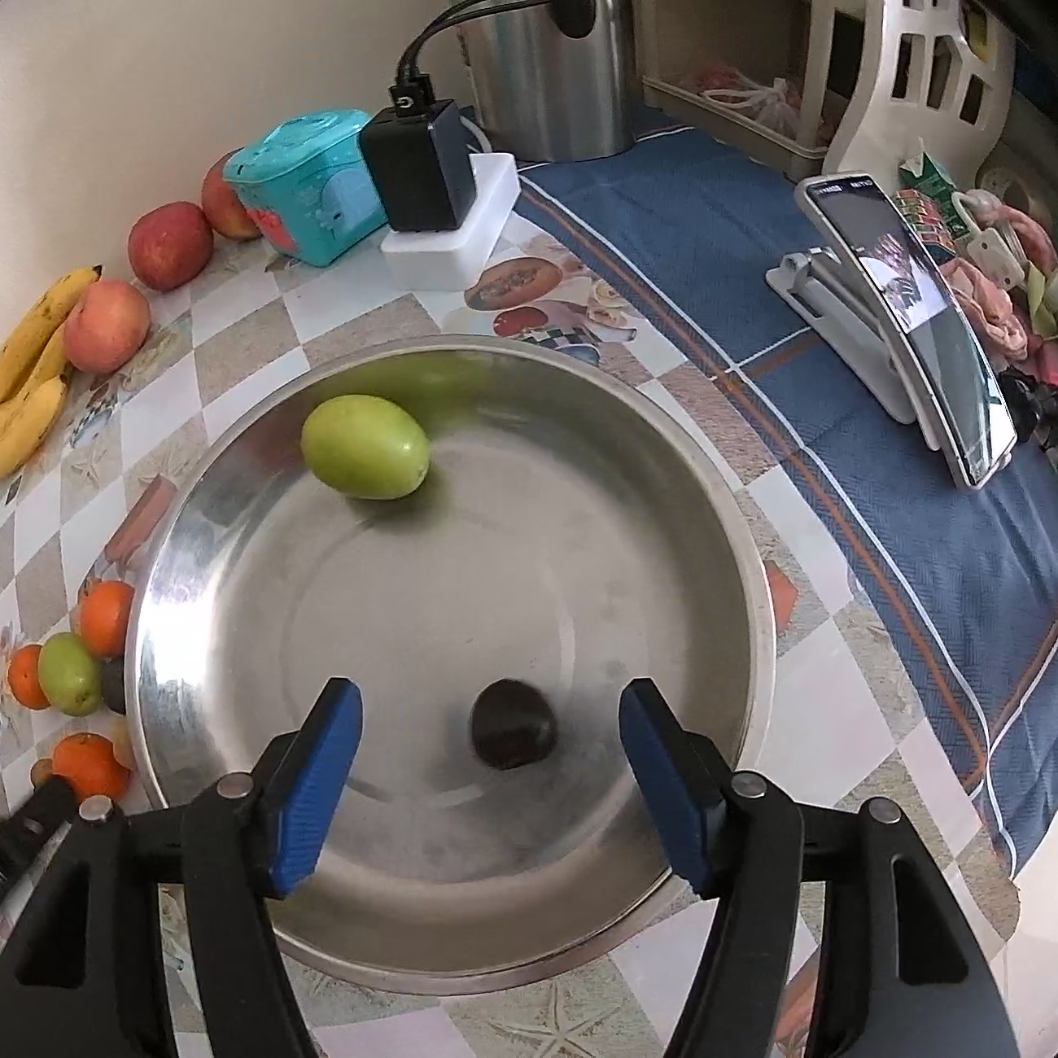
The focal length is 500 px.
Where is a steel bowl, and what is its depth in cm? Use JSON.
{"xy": [749, 570], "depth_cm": 13.4}
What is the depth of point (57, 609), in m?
0.216
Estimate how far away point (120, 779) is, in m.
0.166
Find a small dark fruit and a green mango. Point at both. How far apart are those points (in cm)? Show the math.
Small dark fruit: pixel (513, 723), depth ≈ 14.2 cm
Green mango: pixel (365, 446), depth ≈ 17.0 cm
Difference across the image ≈ 10.2 cm
Depth difference = 17.0 - 14.2 = 2.8 cm
Straight-line distance = √(difference across the image² + depth difference²) = √(10.2² + 2.8²) = 10.6 cm
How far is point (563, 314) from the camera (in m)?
0.216
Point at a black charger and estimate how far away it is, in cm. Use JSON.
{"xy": [421, 170], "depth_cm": 17.4}
